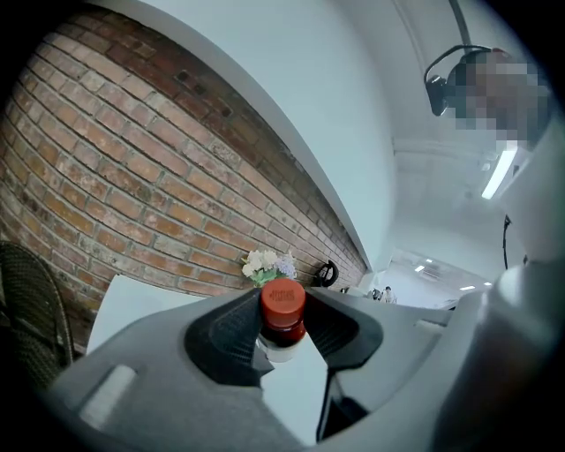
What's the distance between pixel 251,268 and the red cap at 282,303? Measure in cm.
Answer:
~40cm
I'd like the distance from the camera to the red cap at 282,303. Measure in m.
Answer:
~0.08m
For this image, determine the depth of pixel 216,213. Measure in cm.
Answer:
~42cm
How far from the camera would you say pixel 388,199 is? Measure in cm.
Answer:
~149cm
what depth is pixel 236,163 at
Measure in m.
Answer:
~0.42m
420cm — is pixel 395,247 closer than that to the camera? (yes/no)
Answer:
Yes
